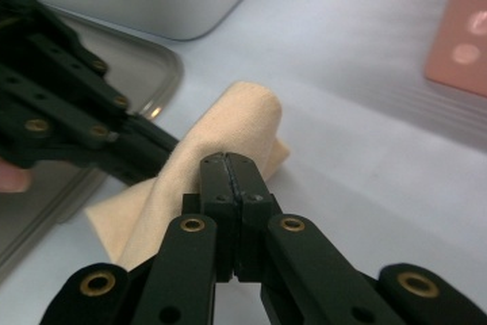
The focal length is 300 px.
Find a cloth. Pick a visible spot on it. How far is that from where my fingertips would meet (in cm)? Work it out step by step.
Where the fingertips would meet: at (224, 179), depth ≈ 11.2 cm
Cloth: at (240, 115), depth ≈ 9.2 cm
Forward = object depth - fingertip depth = 9.2 - 11.2 = -2.0 cm
Right of the fingertips ≈ 0.3 cm
Down from the fingertips ≈ -2.1 cm
Straight-line distance = √(forward² + right² + down²) = √((-2.0)² + 0.3² + (-2.1)²) = 2.9 cm
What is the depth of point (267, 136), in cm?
9.7
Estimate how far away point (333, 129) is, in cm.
15.5
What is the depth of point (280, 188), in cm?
14.7
